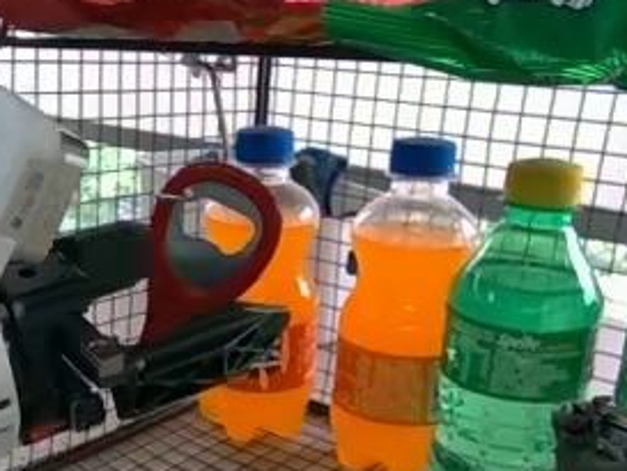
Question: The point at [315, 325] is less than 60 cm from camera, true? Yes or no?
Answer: Yes.

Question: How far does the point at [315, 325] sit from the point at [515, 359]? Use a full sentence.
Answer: The vector from the point at [515, 359] to the point at [315, 325] has a length of 11.4 cm.

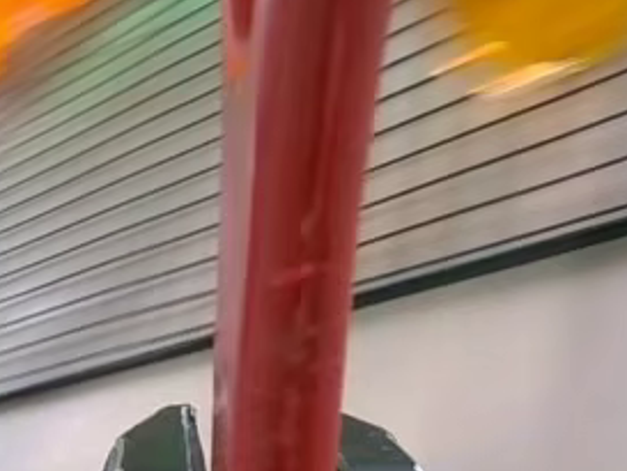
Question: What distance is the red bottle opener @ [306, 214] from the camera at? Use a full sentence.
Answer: Looking through the camera, the red bottle opener @ [306, 214] is about 5.6 cm away.

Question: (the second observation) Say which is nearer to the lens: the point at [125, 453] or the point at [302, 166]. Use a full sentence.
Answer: Depth-wise, of the point at [125, 453] and the point at [302, 166], the nearer is the point at [302, 166].

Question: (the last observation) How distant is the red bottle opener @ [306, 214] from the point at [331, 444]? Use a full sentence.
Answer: The real-world distance between the point at [331, 444] and the red bottle opener @ [306, 214] is approximately 1.5 cm.

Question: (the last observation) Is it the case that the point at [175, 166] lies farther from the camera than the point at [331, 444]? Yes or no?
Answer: Yes.

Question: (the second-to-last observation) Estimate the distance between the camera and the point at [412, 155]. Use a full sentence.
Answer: The estimated depth of the point at [412, 155] from the camera is 40.4 cm.

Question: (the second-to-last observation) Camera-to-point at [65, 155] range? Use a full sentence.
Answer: The distance between the lens and the point at [65, 155] is 24.5 cm.

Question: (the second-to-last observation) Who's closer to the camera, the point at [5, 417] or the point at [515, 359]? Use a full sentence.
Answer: Of the point at [515, 359] and the point at [5, 417], the one nearer the lens is the point at [5, 417].

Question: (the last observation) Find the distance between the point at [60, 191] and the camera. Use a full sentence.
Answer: The camera depth at the point at [60, 191] is 32.6 cm.

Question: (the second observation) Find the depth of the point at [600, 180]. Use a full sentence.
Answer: The range from the camera to the point at [600, 180] is 20.2 cm.

